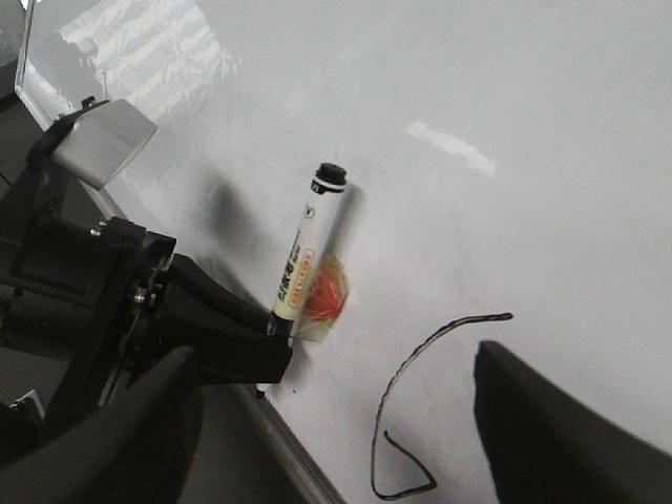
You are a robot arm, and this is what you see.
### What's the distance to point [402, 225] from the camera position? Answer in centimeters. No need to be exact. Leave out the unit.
24

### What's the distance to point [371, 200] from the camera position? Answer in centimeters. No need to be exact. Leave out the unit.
26

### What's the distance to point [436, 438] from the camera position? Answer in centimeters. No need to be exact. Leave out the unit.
23

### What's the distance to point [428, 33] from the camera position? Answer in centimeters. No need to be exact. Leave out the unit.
23

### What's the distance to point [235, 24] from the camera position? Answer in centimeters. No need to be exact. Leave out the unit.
33

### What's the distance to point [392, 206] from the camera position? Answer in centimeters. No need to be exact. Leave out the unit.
25

